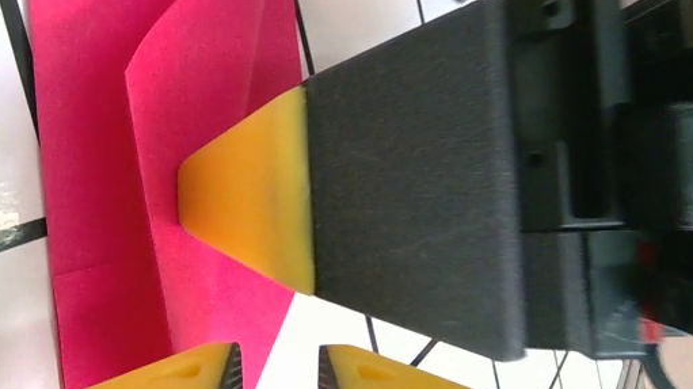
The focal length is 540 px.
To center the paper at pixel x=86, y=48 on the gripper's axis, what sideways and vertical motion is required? Left by 45 mm / up by 43 mm.
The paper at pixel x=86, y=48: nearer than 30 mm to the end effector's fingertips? No.
